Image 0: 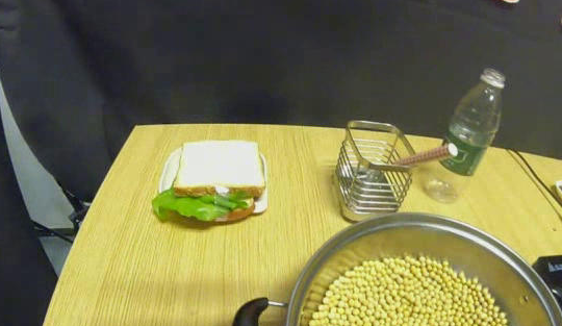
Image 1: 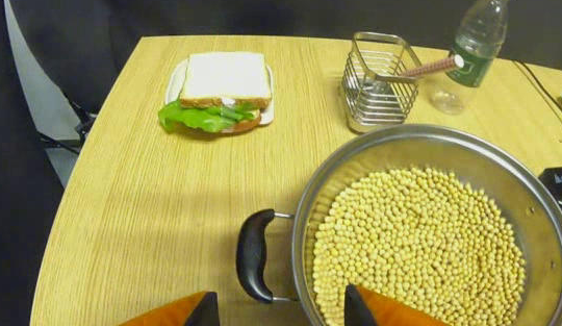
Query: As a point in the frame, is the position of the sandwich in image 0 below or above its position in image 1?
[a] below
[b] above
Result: a
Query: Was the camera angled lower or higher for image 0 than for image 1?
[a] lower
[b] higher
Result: b
